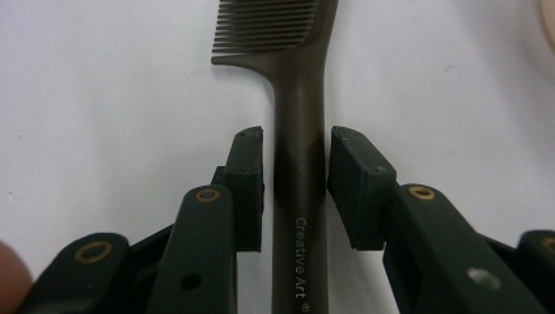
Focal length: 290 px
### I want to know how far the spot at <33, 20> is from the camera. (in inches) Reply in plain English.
It's 4.8 inches away.

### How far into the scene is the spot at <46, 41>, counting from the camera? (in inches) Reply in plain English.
The spot at <46, 41> sits about 4.8 inches away.

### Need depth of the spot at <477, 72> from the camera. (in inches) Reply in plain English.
Depth: 4.5 inches.

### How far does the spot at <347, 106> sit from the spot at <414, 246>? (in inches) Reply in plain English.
Straight line: 2.7 inches.

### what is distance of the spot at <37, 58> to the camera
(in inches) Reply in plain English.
Looks like 4.8 inches.

